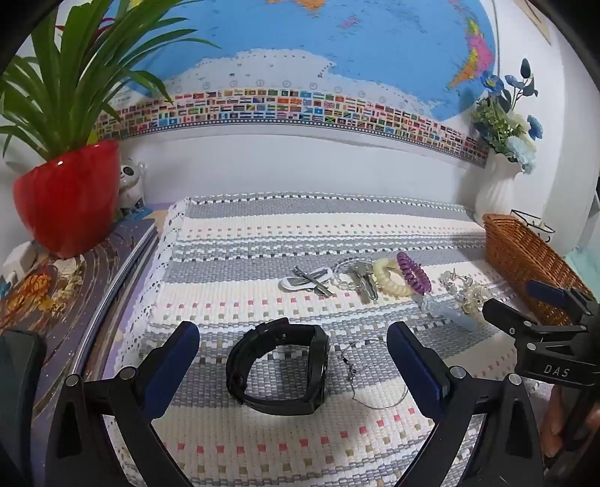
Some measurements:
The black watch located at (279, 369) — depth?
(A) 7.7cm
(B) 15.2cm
B
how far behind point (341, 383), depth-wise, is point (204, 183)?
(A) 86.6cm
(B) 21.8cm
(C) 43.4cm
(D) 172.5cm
B
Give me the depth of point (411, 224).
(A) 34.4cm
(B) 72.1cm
A
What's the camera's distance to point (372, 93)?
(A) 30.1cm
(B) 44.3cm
A
